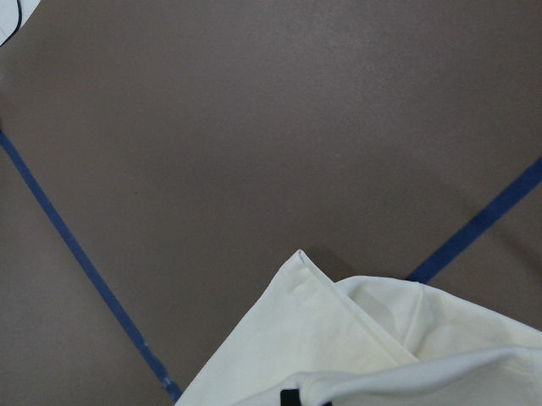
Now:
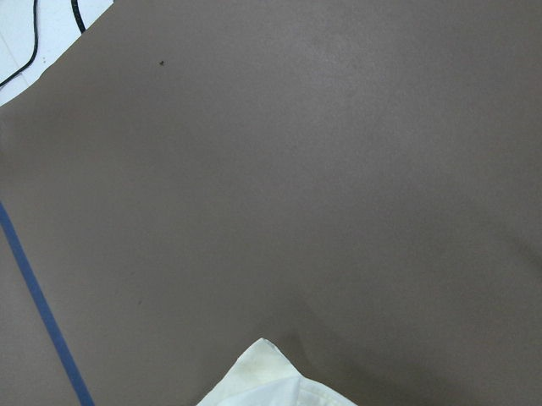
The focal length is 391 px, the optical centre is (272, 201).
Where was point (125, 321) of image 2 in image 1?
[126, 215]
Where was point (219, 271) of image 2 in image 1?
[200, 156]
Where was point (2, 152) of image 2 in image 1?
[3, 96]
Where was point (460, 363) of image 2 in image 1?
[402, 187]
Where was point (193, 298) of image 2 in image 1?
[180, 183]
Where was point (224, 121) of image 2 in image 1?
[190, 30]
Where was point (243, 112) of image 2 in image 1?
[205, 19]
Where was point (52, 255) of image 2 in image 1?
[57, 173]
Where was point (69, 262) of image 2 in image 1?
[72, 177]
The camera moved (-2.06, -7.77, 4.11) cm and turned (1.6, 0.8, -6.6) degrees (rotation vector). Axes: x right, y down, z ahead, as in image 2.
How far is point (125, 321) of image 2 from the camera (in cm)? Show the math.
Match in image 1: (126, 215)
Lens distortion: small
With the camera's turn undone = (126, 215) rotated by (-1.6, -0.8, 6.6) degrees = (118, 209)
Parallax in y = 209 - 321 = -112 px
Pixels from centre = 209 - 201 = 8 px
Depth = (focal length * move down - pixels from centre * move ahead) / parallax = (391 * (-7.77) - 8 * 4.11) / (-112) = (-3038.07 - 32.88) / (-112) = -3070.95 / (-112) = 27.4 cm
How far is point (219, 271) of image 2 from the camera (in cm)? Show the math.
Match in image 1: (200, 156)
Lens distortion: small
With the camera's turn undone = (200, 156) rotated by (-1.6, -0.8, 6.6) degrees = (200, 159)
Parallax in y = 159 - 271 = -112 px
Pixels from centre = 159 - 201 = -42 px
Depth = (focal length * move down - pixels from centre * move ahead) / parallax = (391 * (-7.77) - (-42) * 4.11) / (-112) = (-3038.07 - (-172.62)) / (-112) = -2865.45 / (-112) = 25.6 cm
